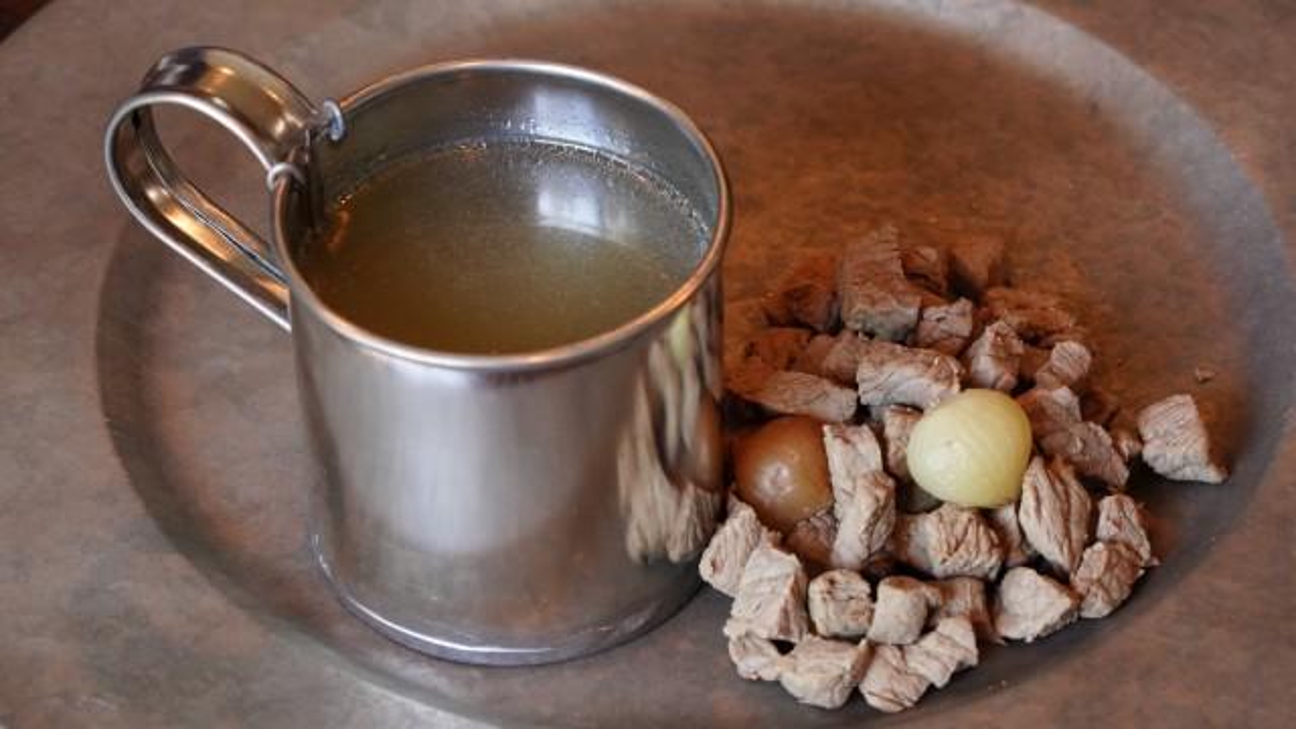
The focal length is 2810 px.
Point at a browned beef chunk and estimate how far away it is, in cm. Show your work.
Position in the image: (1056, 513)
Edge pixels: (1041, 458), (1068, 574)
Apparent size = sqrt((1068 - 1041)^2 + (574 - 458)^2) = 119 px
Real size ≈ 2.4 cm
Depth = focal length * real size / apparent size = 2810 * 2.4 / 119 = 56.7 cm
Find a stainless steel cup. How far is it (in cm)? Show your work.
Position in the image: (464, 432)
Edge pixels: (221, 49), (646, 626)
Apparent size = sqrt((646 - 221)^2 + (626 - 49)^2) = 717 px
Real size ≈ 14.5 cm
Depth = focal length * real size / apparent size = 2810 * 14.5 / 717 = 56.8 cm
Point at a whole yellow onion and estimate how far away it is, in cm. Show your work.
Position in the image: (973, 448)
Edge pixels: (912, 474), (1029, 422)
Apparent size = sqrt((1029 - 912)^2 + (474 - 422)^2) = 128 px
Real size ≈ 2.7 cm
Depth = focal length * real size / apparent size = 2810 * 2.7 / 128 = 59.3 cm
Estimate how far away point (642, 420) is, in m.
0.557
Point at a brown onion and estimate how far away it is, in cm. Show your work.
Position in the image: (784, 470)
Edge pixels: (782, 418), (784, 531)
Apparent size = sqrt((784 - 782)^2 + (531 - 418)^2) = 113 px
Real size ≈ 2.4 cm
Depth = focal length * real size / apparent size = 2810 * 2.4 / 113 = 59.7 cm
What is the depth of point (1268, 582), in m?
0.572
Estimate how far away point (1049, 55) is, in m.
0.728
